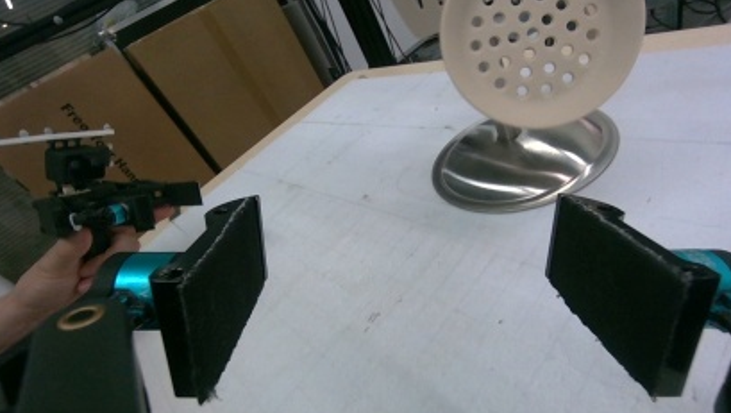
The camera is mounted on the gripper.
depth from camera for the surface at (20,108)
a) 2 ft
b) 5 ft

b) 5 ft

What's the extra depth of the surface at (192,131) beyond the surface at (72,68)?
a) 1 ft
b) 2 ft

a) 1 ft

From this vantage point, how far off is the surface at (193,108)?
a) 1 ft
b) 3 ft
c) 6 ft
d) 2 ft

c) 6 ft

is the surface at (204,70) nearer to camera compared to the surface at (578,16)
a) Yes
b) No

b) No

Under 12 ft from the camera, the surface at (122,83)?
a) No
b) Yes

b) Yes

